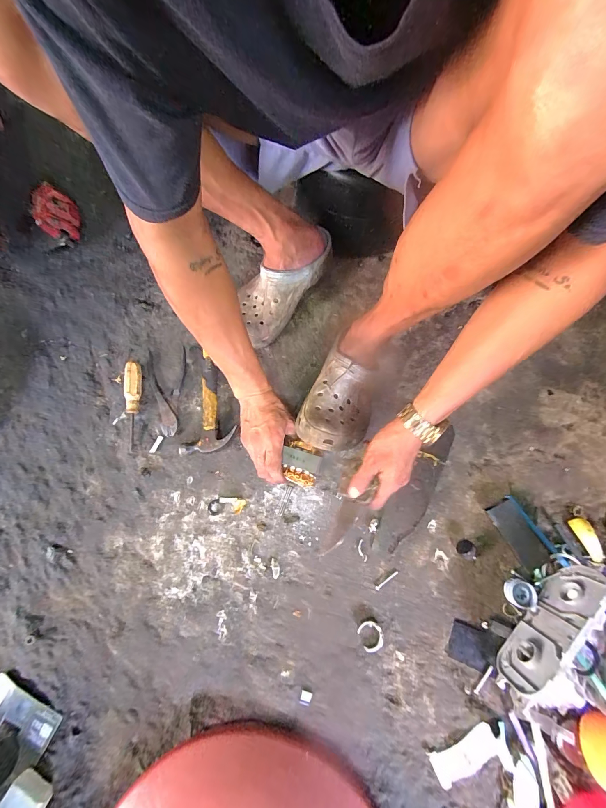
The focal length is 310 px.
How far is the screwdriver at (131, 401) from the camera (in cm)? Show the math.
Edge pixels: (132, 361), (132, 452)
True span parallel to the image plane ≈ 16.4 cm
Span in pixels = 452 − 361 = 91 px
Depth = focal length × true span ÷ span in pixels = 310 × 16.4 ÷ 91 = 55.9 cm
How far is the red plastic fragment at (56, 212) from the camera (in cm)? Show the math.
Edge pixels: (30, 198), (81, 233)
True span parallel to the image plane ≈ 13.0 cm
Span in pixels = √((81 − 30)² + (233 − 198)²) = 62 px
Depth = focal length × true span ÷ span in pixels = 310 × 13.0 ÷ 62 = 65.0 cm
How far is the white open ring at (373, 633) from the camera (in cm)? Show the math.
Edge pixels: (370, 619), (370, 654)
True span parallel to the image plane ≈ 5.1 cm
Span in pixels = 654 − 619 = 35 px
Depth = focal length × true span ÷ span in pixels = 310 × 5.1 ÷ 35 = 45.2 cm
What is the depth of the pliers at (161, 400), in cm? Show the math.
Edge pixels: (183, 347), (164, 437)
True span parallel to the image plane ≈ 17.4 cm
Span in pixels = √((183 − 164)² + (437 − 347)²) = 92 px
Depth = focal length × true span ÷ span in pixels = 310 × 17.4 ÷ 92 = 58.6 cm
